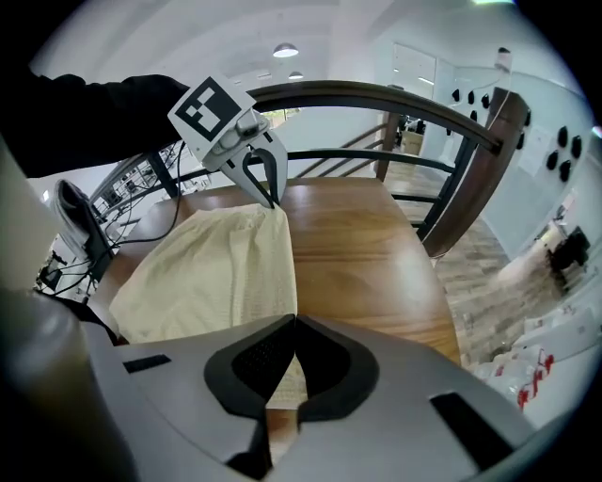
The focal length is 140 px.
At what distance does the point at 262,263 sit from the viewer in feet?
0.778

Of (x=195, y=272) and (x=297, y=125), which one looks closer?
(x=195, y=272)

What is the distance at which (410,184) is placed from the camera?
6.090 ft

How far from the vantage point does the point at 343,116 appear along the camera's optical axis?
4.218 ft

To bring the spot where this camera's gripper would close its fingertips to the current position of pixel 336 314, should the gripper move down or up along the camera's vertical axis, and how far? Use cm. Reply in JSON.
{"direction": "down", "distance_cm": 4.1}

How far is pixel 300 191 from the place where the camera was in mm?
383

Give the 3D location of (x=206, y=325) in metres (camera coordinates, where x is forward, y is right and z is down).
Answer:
(0.174, -0.134, 0.119)

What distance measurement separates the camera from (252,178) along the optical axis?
187mm

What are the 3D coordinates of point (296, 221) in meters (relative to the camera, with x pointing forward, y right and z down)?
(0.301, 0.000, -0.051)

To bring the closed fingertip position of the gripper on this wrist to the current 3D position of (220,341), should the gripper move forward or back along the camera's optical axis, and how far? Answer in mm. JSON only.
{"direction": "back", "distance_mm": 47}

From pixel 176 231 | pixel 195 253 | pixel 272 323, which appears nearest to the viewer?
pixel 272 323

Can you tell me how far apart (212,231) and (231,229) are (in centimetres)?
5.2

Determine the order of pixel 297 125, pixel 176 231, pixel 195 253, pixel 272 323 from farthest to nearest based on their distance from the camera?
pixel 297 125
pixel 176 231
pixel 195 253
pixel 272 323

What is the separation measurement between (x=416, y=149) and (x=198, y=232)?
13.061ft

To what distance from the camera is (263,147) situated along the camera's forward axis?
16.7 centimetres

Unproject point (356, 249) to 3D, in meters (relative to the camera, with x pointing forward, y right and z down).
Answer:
(0.241, 0.107, 0.008)

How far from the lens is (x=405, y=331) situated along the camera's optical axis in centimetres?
14.6

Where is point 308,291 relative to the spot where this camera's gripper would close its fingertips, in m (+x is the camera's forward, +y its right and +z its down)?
(0.096, 0.025, 0.015)

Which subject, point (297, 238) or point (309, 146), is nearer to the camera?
point (297, 238)

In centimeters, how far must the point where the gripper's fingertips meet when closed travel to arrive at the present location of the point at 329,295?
10.6

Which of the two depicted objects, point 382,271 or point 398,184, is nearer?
point 382,271

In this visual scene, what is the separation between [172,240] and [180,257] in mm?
82

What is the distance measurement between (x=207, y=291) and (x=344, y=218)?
0.299m

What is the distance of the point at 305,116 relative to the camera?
1345mm

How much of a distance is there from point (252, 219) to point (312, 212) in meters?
0.138

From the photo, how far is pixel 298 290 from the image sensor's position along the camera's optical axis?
0.674 feet

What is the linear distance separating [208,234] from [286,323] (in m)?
0.286
